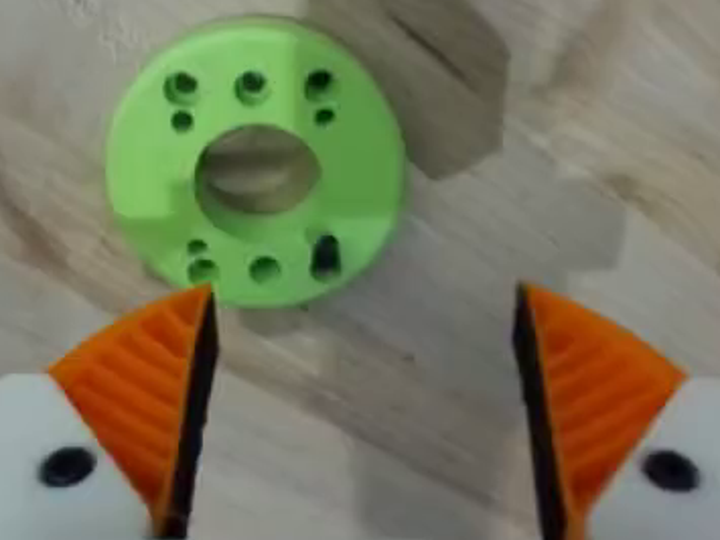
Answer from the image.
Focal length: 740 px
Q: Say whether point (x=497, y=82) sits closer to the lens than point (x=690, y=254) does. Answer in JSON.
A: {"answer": true}
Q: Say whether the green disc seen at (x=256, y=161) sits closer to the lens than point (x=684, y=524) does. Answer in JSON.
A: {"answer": false}
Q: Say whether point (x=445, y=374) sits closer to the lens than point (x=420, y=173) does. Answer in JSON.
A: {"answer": false}
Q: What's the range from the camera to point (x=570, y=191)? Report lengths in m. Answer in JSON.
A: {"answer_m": 0.251}
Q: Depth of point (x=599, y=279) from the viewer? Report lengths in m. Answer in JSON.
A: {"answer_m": 0.269}
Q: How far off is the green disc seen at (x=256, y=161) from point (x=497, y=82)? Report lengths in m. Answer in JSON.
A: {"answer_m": 0.079}
